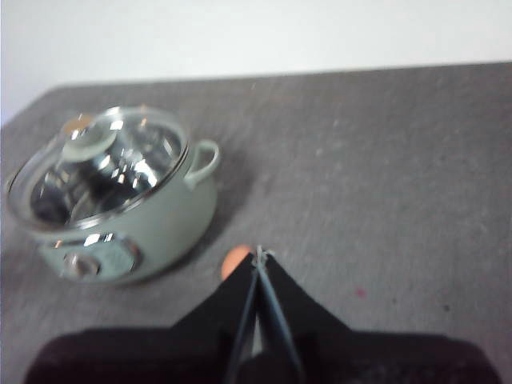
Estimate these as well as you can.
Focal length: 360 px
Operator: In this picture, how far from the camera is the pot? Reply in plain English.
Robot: Its depth is about 15 inches.
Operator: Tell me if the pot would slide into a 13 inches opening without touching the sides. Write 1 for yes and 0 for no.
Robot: 1
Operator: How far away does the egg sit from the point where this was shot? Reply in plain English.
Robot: Its depth is about 18 inches.
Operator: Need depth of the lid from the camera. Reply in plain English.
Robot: Around 21 inches.
